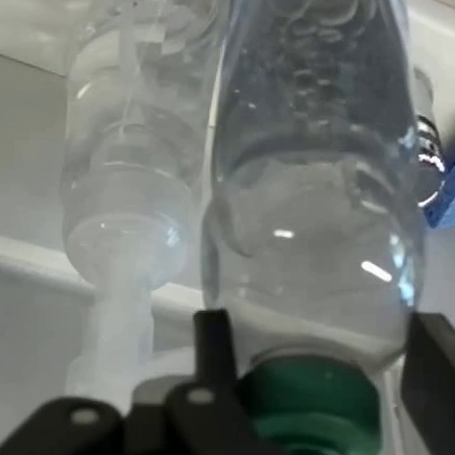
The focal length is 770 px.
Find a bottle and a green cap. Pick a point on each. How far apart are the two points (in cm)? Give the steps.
Bottle: pixel (315, 222), depth: about 16.4 cm
Green cap: pixel (311, 400), depth: about 14.7 cm
Gap in the image plane: about 3.6 cm
Depth gap = 16.4 - 14.7 = 1.7 cm
Straight-line distance = sqrt(gap in the image plane^2 + depth gap^2) = sqrt(3.6^2 + 1.7^2) = 4.0 cm
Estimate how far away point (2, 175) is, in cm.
30.5
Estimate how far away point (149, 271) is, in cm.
22.9
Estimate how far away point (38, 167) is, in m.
0.315
